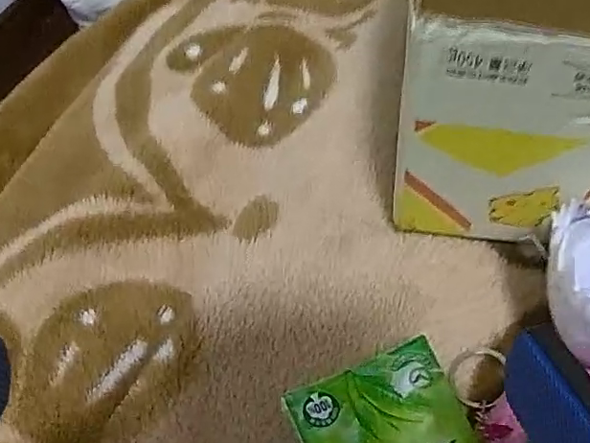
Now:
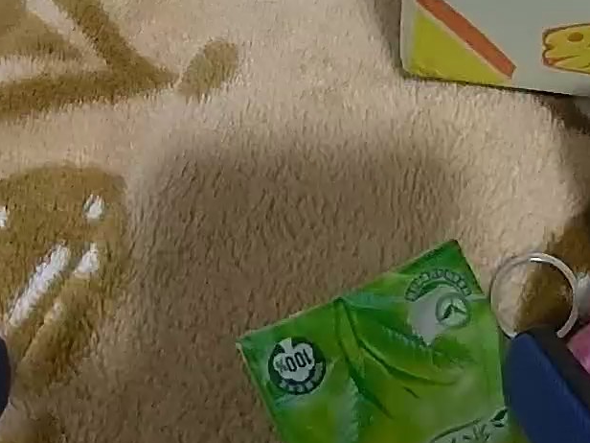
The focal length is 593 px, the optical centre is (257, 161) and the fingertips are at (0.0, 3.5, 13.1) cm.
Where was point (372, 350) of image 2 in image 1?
[369, 400]
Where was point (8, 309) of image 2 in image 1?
[96, 384]
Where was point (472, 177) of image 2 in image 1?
[440, 297]
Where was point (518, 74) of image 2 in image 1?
[474, 228]
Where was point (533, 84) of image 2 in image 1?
[485, 234]
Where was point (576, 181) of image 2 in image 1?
[514, 299]
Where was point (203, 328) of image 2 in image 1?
[251, 398]
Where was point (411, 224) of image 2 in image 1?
[397, 329]
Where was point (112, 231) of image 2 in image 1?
[185, 330]
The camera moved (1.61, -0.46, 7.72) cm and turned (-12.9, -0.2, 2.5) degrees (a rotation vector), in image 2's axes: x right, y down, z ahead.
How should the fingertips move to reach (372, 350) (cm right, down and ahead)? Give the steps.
Match in image 1: (369, 400)
Lens distortion: too large to triangulate
Depth ≈ 11.5 cm
Right of the camera ≈ 2.4 cm
Down from the camera ≈ 3.8 cm
From the fingertips = (right, down, depth) − fingertips = (2.4, 3.8, 11.5) − (0.0, 3.5, 13.1) = (2.4, 0.3, -1.6) cm
If I closed now, would that point be between the fingertips? maybe
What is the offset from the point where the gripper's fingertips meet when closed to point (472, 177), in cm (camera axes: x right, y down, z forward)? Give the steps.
Match in image 1: (440, 297)
Lens distortion: too large to triangulate
Depth ≈ 15.8 cm
Right of the camera ≈ 6.0 cm
Down from the camera ≈ 0.5 cm
From the fingertips = (right, down, depth) − fingertips = (6.0, 0.5, 15.8) − (0.0, 3.5, 13.1) = (6.0, -3.0, 2.7) cm
If I closed now, would that point be between the fingertips? no
